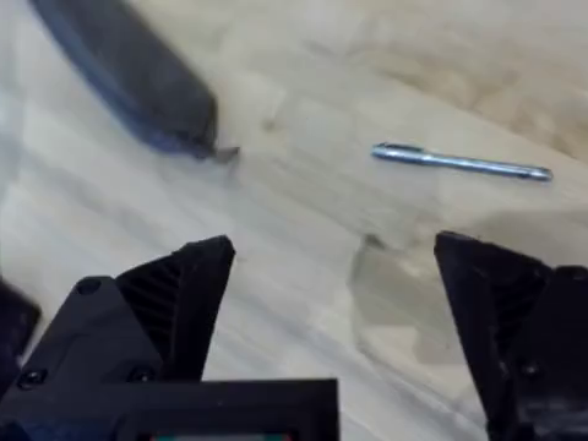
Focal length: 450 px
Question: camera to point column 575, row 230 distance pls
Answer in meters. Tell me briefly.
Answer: It's roughly 0.331 m from the lens.

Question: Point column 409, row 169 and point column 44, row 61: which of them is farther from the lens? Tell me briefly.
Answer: Point column 44, row 61 is further.

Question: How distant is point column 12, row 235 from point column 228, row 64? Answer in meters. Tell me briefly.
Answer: I'd say 0.318 m.

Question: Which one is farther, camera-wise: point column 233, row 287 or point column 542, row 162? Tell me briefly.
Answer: point column 233, row 287

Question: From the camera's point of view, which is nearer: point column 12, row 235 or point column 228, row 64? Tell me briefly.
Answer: Point column 228, row 64 is closer to the camera.

